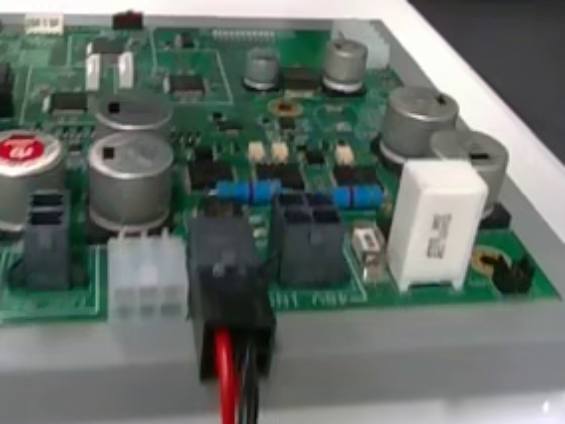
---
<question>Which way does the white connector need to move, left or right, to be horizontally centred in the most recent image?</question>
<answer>right</answer>
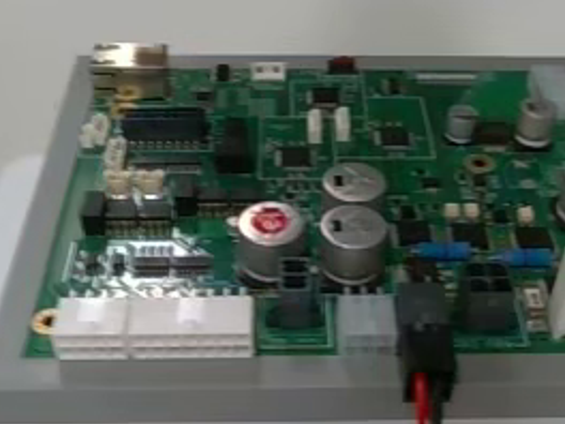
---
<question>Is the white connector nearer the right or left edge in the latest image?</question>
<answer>left</answer>
